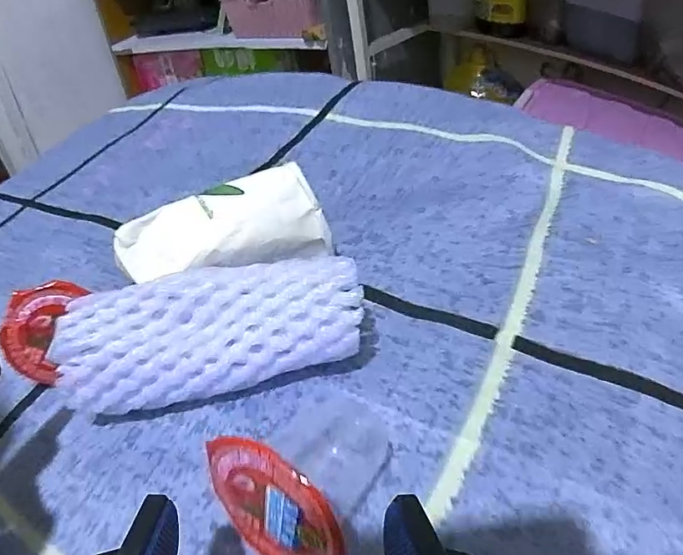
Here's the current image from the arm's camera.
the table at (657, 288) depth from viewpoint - 20.3 centimetres
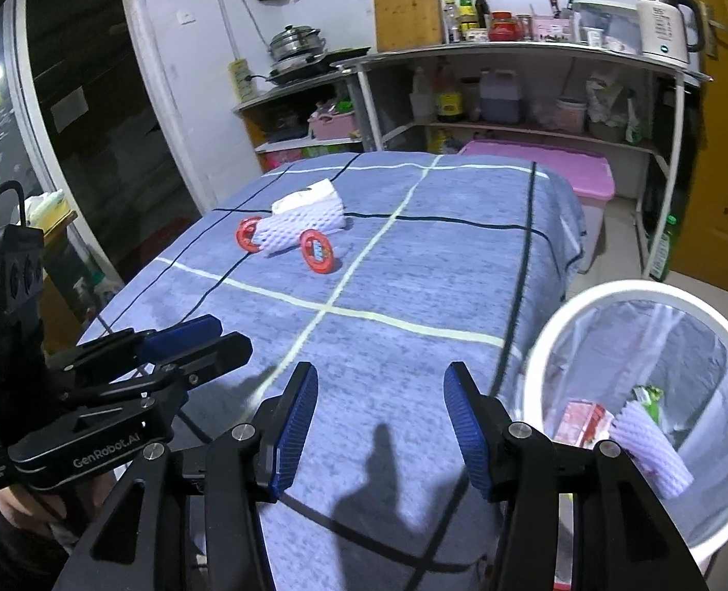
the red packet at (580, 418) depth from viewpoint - 22.6 centimetres
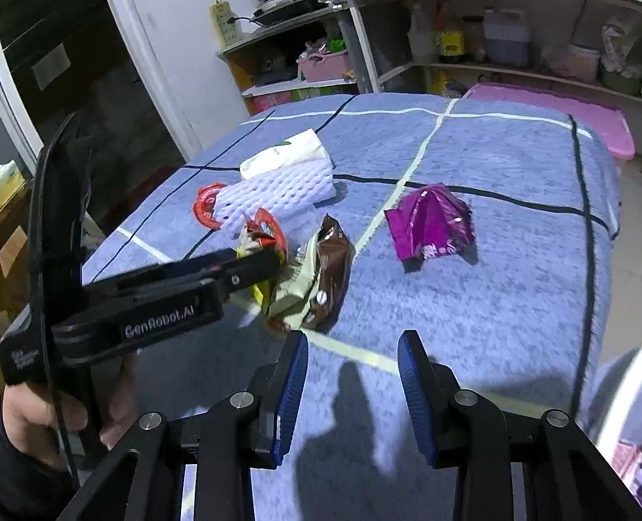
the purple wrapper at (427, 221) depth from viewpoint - 18.1 centimetres
